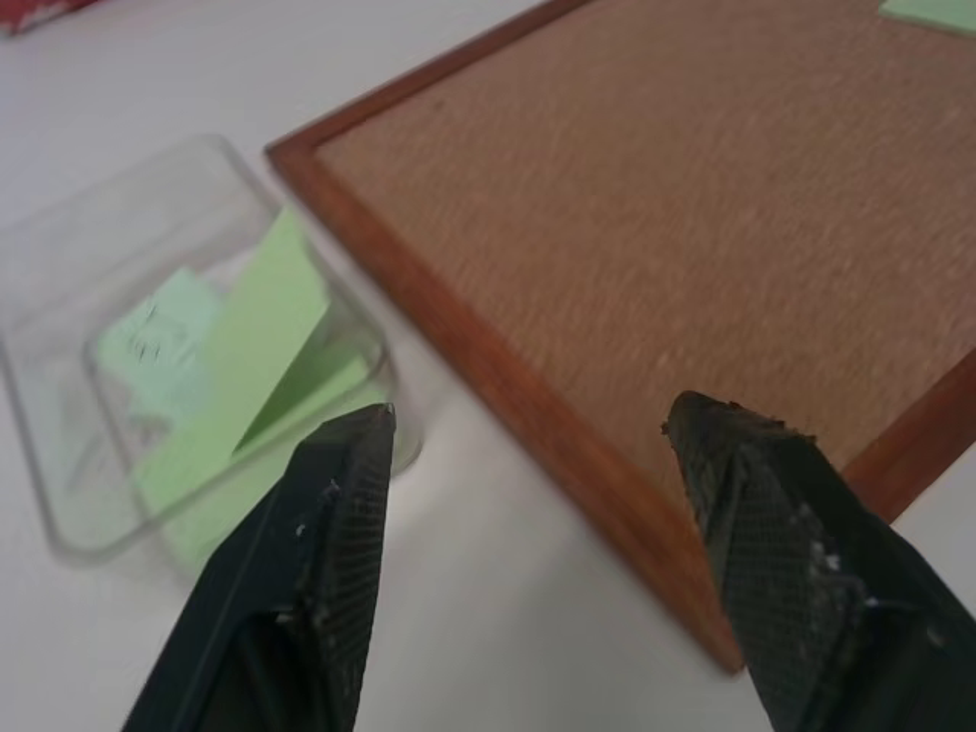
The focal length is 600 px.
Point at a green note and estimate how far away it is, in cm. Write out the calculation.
Location: (150, 349)
Edges: (130, 388), (217, 315)
Size in pixels = √((217 - 130)² + (388 - 315)²) = 114 px
Real size ≈ 4.0 cm
Distance from the camera = focal length × real size / size in pixels = 600 × 4.0 / 114 = 21.1 cm
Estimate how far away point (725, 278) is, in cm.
21.8
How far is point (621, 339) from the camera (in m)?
0.209
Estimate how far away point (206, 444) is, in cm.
18.4
